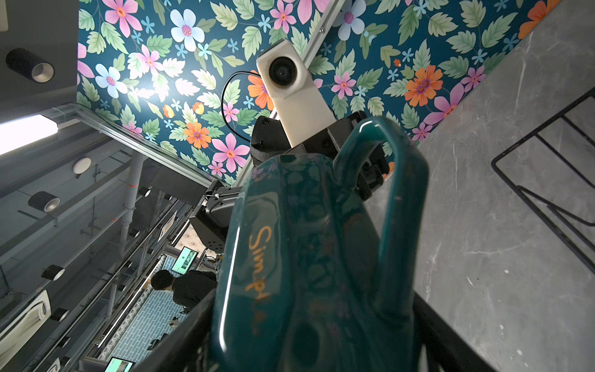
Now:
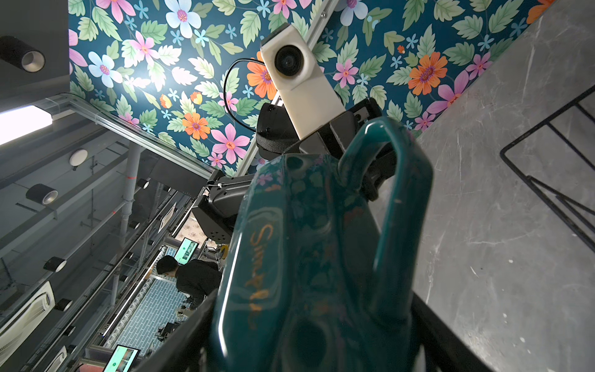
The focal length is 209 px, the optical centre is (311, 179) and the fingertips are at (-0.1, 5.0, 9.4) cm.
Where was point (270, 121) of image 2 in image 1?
[264, 134]
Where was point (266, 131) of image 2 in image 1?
[260, 143]
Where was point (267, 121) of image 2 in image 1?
[262, 134]
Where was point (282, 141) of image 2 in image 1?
[274, 152]
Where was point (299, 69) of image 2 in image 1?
[292, 80]
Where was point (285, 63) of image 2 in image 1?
[279, 73]
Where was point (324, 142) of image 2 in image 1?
[316, 149]
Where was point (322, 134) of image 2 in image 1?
[314, 144]
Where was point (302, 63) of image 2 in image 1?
[296, 73]
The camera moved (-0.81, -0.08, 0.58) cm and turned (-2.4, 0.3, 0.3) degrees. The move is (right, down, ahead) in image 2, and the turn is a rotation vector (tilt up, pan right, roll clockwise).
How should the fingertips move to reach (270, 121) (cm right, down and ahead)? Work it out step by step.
In image 1: (264, 134)
Lens distortion: small
Corrected for the turn = (264, 134) rotated by (2.4, -0.3, -0.3) degrees = (262, 125)
Shift in x = 262 - 270 = -8 px, too small to triangulate
Estimated depth ≈ 26.5 cm
Right of the camera ≈ -5.3 cm
Down from the camera ≈ -6.9 cm
From the fingertips = (right, down, depth) - fingertips = (-5.3, -6.9, 26.5) - (-0.1, 5.0, 9.4) = (-5.2, -11.9, 17.1) cm
Is that point where the fingertips would close? no
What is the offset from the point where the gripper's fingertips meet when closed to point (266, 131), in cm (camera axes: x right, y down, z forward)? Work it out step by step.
In image 1: (260, 143)
Lens distortion: small
Corrected for the turn = (260, 143) rotated by (2.4, -0.3, -0.3) degrees = (258, 134)
Shift in x = 258 - 266 = -8 px, too small to triangulate
Estimated depth ≈ 26.3 cm
Right of the camera ≈ -5.7 cm
Down from the camera ≈ -5.6 cm
From the fingertips = (right, down, depth) - fingertips = (-5.7, -5.6, 26.3) - (-0.1, 5.0, 9.4) = (-5.6, -10.6, 16.9) cm
Is that point where the fingertips would close? no
